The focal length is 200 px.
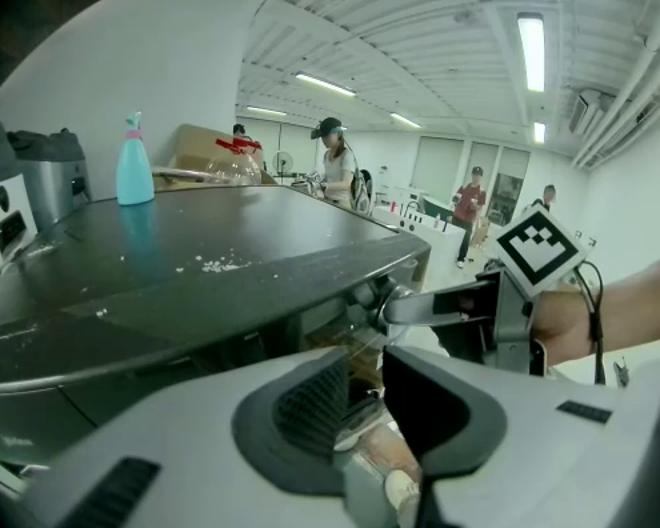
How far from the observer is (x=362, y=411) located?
0.23m

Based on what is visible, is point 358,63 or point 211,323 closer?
point 211,323

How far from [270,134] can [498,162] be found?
682.0 cm

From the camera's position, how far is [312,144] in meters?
6.20

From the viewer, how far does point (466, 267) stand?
305.0 cm

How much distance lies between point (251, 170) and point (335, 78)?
3.74 m

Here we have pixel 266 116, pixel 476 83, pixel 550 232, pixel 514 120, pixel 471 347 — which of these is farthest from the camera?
pixel 266 116

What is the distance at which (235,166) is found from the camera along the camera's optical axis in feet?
2.49

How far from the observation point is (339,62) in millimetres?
2313

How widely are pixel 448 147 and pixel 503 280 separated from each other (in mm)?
6237

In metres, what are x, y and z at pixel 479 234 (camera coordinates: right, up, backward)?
(3.417, 0.662, -3.828)

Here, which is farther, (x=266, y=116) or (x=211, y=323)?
(x=266, y=116)

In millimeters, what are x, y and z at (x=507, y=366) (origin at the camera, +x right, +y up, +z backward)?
(138, -87, -116)

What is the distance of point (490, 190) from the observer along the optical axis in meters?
4.24

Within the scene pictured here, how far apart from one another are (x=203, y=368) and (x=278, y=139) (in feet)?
23.59

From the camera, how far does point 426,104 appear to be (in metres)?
3.18

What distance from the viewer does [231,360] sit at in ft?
0.39

